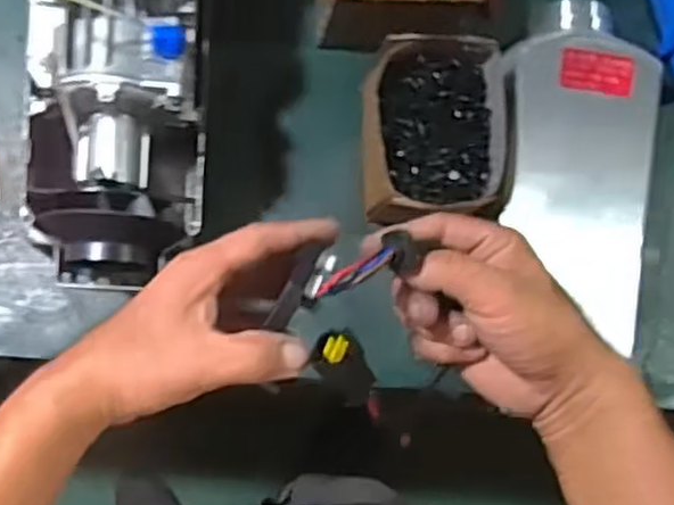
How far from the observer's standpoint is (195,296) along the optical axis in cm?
41.3

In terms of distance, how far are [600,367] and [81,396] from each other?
0.276 metres

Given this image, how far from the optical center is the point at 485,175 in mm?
735

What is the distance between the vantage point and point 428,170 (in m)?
0.727

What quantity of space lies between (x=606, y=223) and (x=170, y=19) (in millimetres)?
405

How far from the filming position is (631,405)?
42.0 centimetres

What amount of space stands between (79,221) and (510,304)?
339 mm

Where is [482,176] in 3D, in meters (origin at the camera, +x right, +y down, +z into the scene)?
(0.127, -0.062, 0.736)

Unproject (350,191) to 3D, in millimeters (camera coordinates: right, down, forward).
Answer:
(9, -54, 773)

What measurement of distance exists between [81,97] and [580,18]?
491mm

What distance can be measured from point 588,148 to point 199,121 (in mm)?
337

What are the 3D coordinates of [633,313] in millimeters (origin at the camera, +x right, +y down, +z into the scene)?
(261, 59, 724)

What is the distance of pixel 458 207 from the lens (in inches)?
27.88

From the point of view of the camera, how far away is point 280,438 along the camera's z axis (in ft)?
4.678

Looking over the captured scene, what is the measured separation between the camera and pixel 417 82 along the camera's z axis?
74.0 centimetres

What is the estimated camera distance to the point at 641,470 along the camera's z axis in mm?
413

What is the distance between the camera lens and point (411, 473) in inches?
56.76

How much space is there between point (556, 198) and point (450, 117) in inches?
4.67
